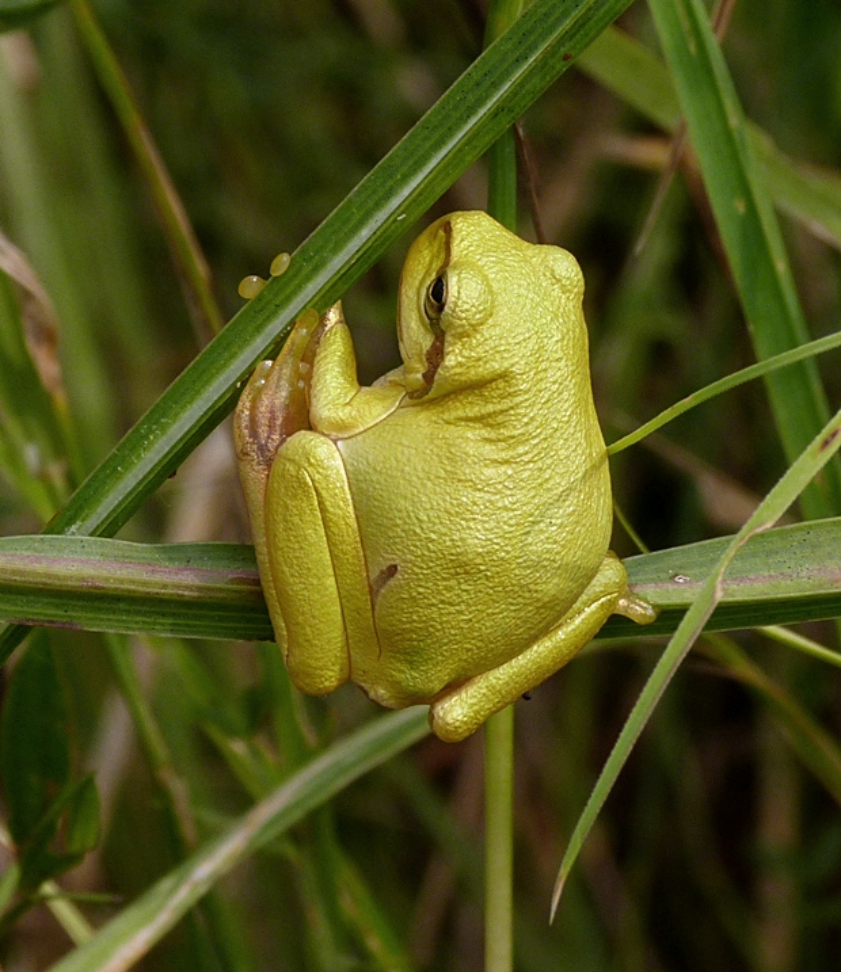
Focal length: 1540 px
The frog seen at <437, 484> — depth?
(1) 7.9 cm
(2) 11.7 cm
(2)
